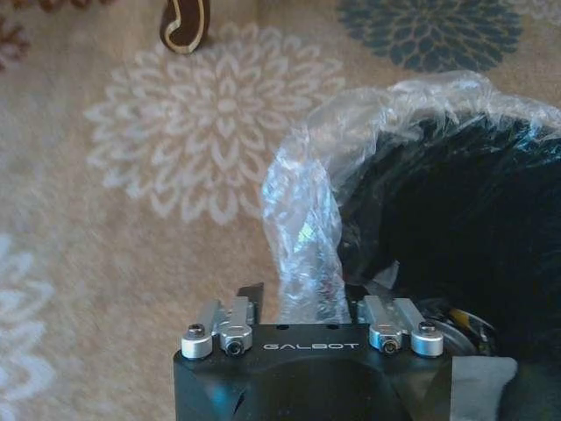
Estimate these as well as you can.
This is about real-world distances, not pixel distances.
Measured point to point, the spot at (56, 346) and the spot at (89, 202) are 19.4 cm apart.
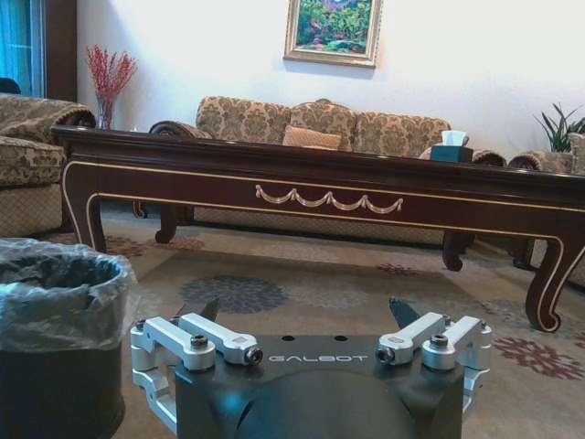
Measured point to point, the spot at (231, 324) and the spot at (384, 260) are 115.0 cm apart.
